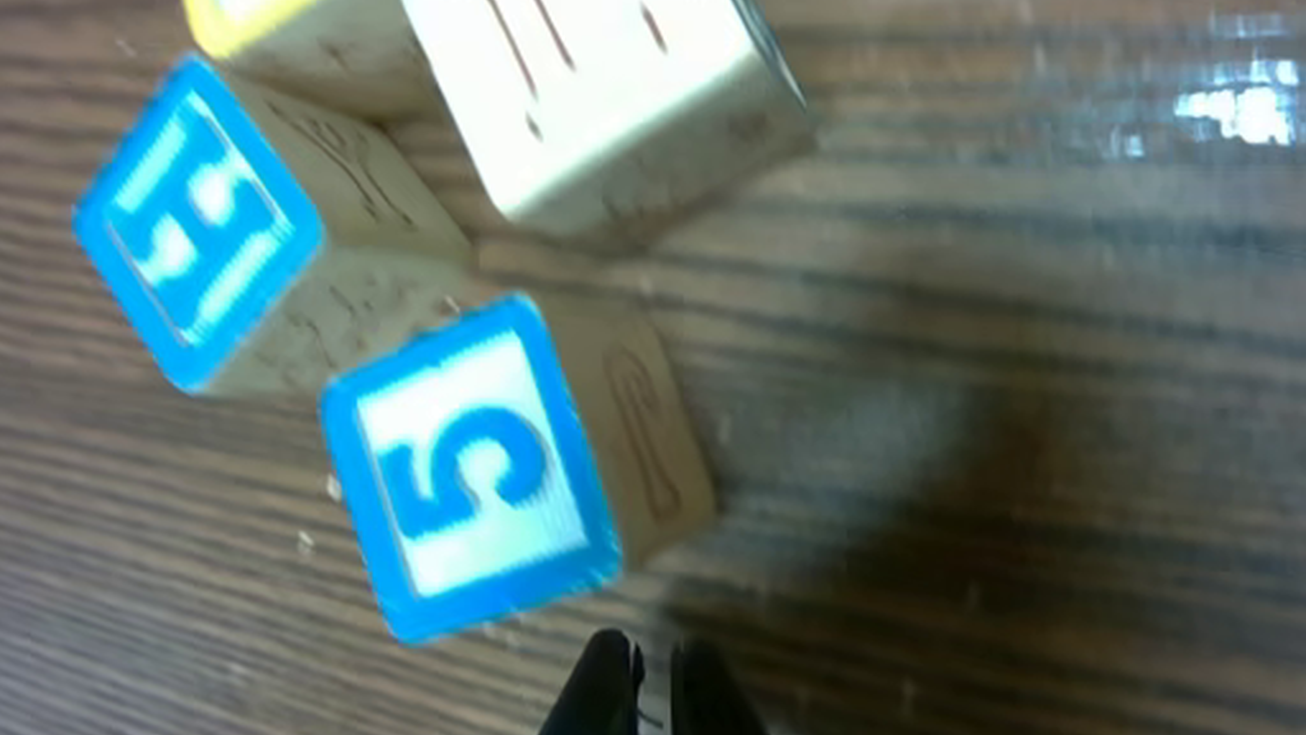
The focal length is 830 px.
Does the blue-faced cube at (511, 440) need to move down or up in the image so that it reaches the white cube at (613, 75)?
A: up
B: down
A
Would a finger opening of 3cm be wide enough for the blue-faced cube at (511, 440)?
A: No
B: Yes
A
